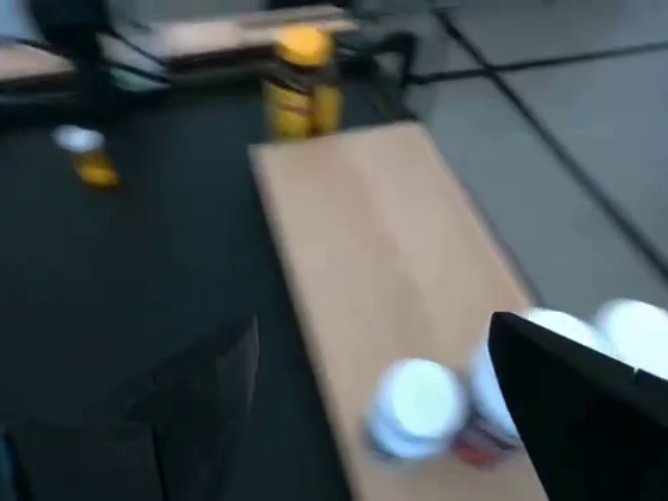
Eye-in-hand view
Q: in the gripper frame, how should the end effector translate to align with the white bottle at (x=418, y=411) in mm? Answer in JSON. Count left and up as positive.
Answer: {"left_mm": -37, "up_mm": -107}
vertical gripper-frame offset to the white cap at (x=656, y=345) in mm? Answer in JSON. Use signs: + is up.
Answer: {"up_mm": -77}
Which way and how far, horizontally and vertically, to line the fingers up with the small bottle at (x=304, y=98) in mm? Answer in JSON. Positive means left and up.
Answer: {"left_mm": 37, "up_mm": 42}
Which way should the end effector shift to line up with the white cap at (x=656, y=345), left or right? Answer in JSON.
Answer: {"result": "right"}
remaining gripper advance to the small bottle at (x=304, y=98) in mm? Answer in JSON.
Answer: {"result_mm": 395}
